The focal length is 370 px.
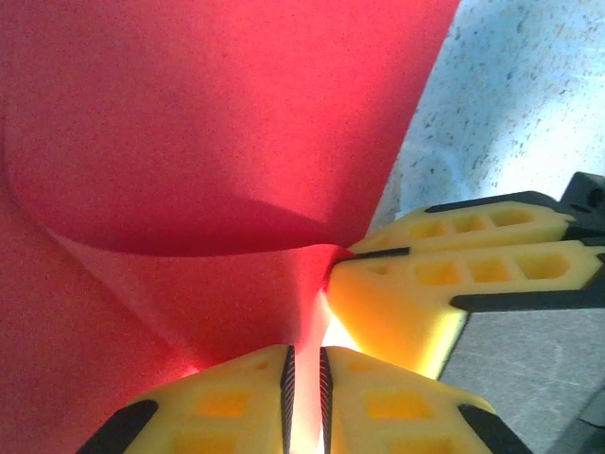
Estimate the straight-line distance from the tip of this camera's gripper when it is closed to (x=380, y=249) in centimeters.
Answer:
3.7

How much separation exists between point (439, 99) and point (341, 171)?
47 mm

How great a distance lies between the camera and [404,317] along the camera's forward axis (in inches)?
3.34

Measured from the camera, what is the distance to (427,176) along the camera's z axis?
135 mm

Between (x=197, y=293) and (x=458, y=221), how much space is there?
78 mm

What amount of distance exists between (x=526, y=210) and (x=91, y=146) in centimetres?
11.0

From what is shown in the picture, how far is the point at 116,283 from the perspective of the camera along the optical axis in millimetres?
71

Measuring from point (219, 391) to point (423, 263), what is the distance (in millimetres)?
57

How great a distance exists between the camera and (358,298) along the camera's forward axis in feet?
0.318

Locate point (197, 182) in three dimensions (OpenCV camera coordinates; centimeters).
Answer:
(-2.1, -0.9, 7.4)

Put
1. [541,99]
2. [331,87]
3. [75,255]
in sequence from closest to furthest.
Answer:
[75,255], [331,87], [541,99]

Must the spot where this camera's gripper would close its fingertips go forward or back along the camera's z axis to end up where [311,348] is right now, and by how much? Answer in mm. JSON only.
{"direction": "forward", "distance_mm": 25}

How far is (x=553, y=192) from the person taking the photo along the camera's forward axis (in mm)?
262

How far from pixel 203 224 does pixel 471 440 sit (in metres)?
0.061

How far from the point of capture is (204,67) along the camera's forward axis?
0.219 ft

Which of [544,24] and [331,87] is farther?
[544,24]

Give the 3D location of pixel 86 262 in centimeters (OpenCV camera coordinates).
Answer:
(-3.9, 0.6, 6.6)

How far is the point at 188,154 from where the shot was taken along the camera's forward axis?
0.234 ft

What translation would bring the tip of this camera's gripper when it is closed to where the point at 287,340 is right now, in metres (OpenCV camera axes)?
(-0.005, -0.001, 0.013)

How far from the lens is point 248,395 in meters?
0.067

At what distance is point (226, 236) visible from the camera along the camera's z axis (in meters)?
0.084

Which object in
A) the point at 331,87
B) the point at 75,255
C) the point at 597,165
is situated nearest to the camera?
the point at 75,255

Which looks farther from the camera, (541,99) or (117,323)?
(541,99)

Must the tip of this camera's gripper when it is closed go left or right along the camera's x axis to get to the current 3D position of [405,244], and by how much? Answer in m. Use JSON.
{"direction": "right", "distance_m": 0.028}

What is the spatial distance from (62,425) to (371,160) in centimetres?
9.8

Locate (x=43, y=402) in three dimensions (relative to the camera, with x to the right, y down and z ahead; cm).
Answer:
(-5.0, 3.4, 7.0)

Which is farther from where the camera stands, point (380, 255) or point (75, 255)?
point (380, 255)
